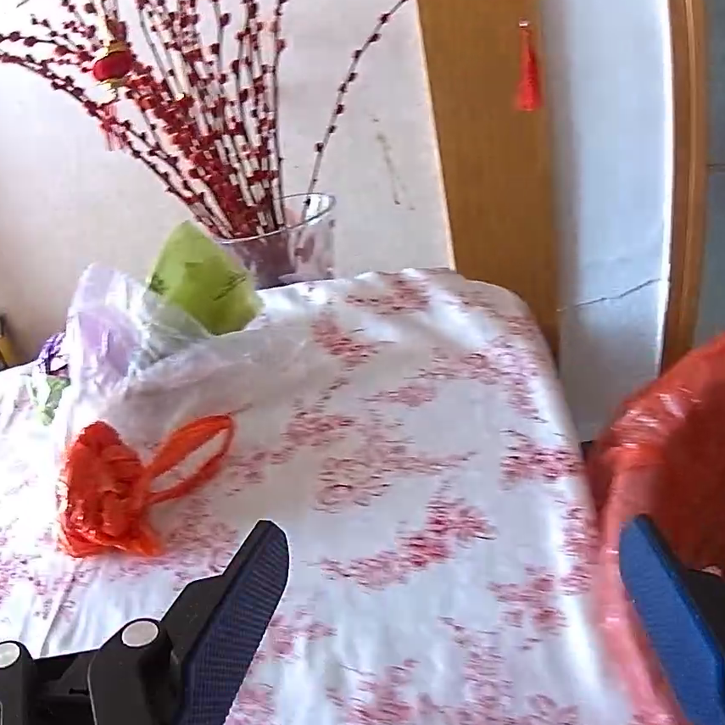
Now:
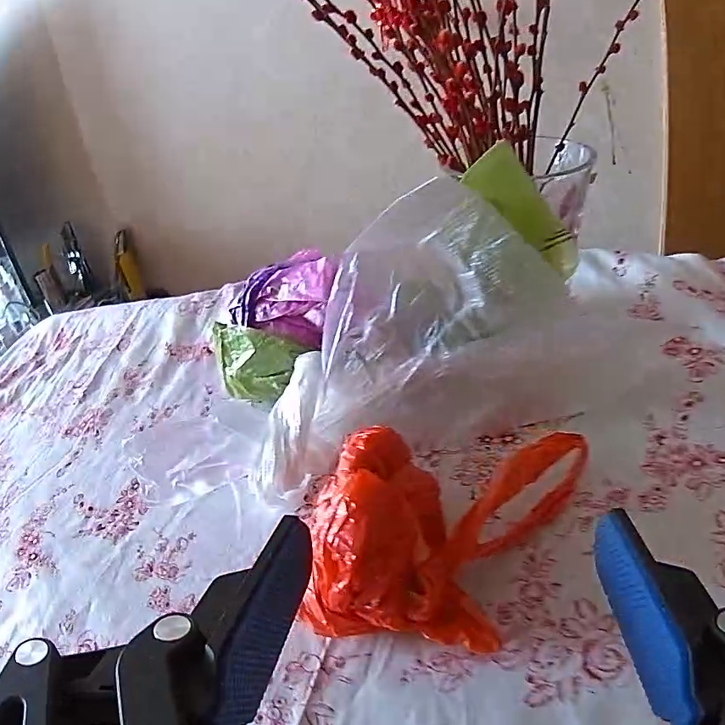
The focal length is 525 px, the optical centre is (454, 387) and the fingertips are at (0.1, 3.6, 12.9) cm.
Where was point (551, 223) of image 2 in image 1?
[231, 271]
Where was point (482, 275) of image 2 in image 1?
[140, 318]
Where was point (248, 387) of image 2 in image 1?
[50, 417]
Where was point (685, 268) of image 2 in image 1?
[360, 285]
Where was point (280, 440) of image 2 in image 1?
[57, 446]
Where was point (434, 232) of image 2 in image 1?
[112, 293]
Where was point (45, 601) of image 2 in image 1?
out of view
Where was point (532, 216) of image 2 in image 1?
[217, 269]
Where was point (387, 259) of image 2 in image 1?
[93, 314]
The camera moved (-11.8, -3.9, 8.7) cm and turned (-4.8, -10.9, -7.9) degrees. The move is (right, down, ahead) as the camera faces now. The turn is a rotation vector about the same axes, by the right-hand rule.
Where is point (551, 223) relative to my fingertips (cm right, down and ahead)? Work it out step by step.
In image 1: (231, 271)
Lens distortion: too large to triangulate
Estimated depth ≈ 24.5 cm
Right of the camera ≈ 4.8 cm
Down from the camera ≈ -8.0 cm
From the fingertips = (right, down, depth) - fingertips = (4.8, -8.0, 24.5) - (0.1, 3.6, 12.9) = (4.7, -11.6, 11.6) cm
Between the fingers? no
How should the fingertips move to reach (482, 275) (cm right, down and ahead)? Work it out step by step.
In image 1: (140, 318)
Lens distortion: too large to triangulate
Estimated depth ≈ 17.2 cm
Right of the camera = (x - centre x) * depth / focal length = (482 - 454) * 17.2 / 525 = 0.9 cm
Down from the camera = (y - centre y) * depth / focal length = (275 - 387) * 17.2 / 525 = -3.7 cm
From the fingertips = (right, down, depth) - fingertips = (0.9, -3.7, 17.2) - (0.1, 3.6, 12.9) = (0.8, -7.3, 4.3) cm
Between the fingers? no
